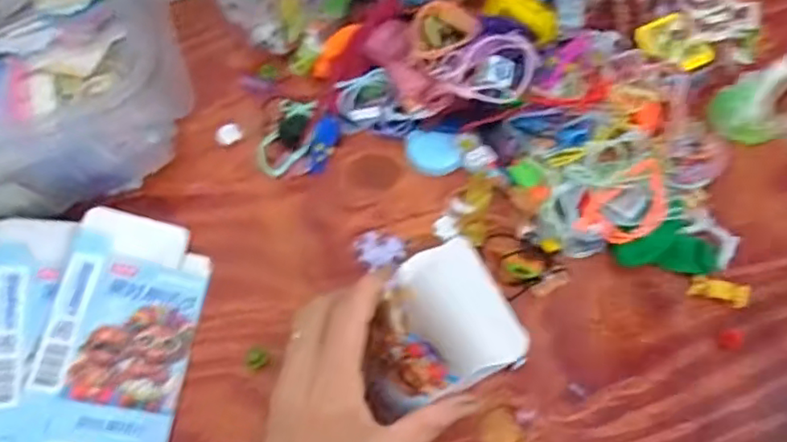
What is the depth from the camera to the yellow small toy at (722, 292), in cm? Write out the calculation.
Opposite edges: (689, 283), (750, 298)
True size parallel to the image plane ≈ 4.1 cm
Size in pixels = √((750 − 689)² + (298 − 283)²) = 63 px
Focal length ≈ 590 px
Depth = focal length × true size ÷ size in pixels = 590 × 4.1 ÷ 63 = 38.4 cm
